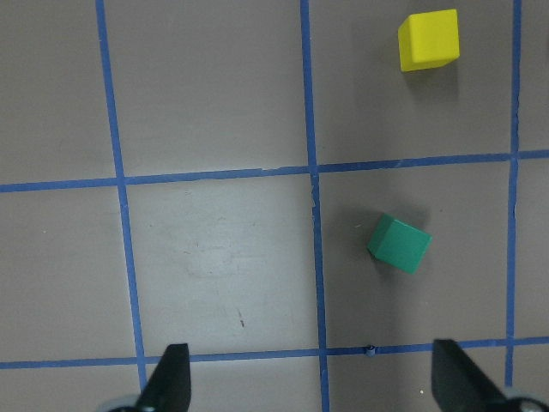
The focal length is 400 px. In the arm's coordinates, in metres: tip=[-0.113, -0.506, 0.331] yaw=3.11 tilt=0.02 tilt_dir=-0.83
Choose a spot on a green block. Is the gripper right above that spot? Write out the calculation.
Green block: pixel (397, 244)
Where the gripper would land: (293, 227)
Error right in the image: about 0.116 m
Error up in the image: about -0.014 m
Image right, in the arm's axes = (cos(yaw), sin(yaw)) = (cos(3.11), sin(3.11)) = (-1.000, 0.032)
Image up, in the arm's axes = (-sin(yaw), cos(yaw)) = (-0.032, -1.000)
Move = error right * image right + error up * image up = 0.116 * (-1.000, 0.032) + (-0.014) * (-0.032, -1.000) = (-0.116, 0.018) m
Goal = tip + move = (-0.113, -0.506) + (-0.116, 0.018) = (-0.229, -0.488) m
Length of the move = sqrt((-0.116)^2 + 0.018^2) = 0.117 m
Lined up (within 0.02 m)? 0.117 >= 0.02, so no
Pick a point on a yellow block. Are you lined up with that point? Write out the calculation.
Yellow block: pixel (427, 34)
Where the gripper would land: (293, 227)
Error right in the image: about 0.143 m
Error up in the image: about 0.210 m
Image right, in the arm's axes = (cos(yaw), sin(yaw)) = (cos(3.11), sin(3.11)) = (-1.000, 0.032)
Image up, in the arm's axes = (-sin(yaw), cos(yaw)) = (-0.032, -1.000)
Move = error right * image right + error up * image up = 0.143 * (-1.000, 0.032) + 0.210 * (-0.032, -1.000) = (-0.150, -0.205) m
Goal = tip + move = (-0.113, -0.506) + (-0.150, -0.205) = (-0.263, -0.711) m
Length of the move = sqrt((-0.150)^2 + (-0.205)^2) = 0.254 m
Lined up (within 0.02 m)? 0.254 >= 0.02, so no
